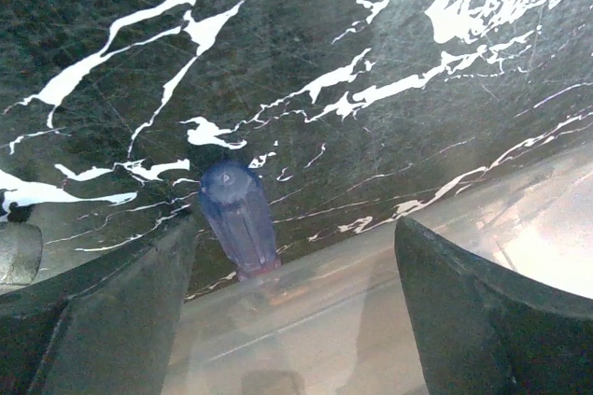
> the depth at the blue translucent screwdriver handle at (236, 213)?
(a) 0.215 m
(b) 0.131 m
(b) 0.131 m
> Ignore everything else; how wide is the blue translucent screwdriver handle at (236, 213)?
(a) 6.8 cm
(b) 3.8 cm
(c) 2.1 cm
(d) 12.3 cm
(c) 2.1 cm
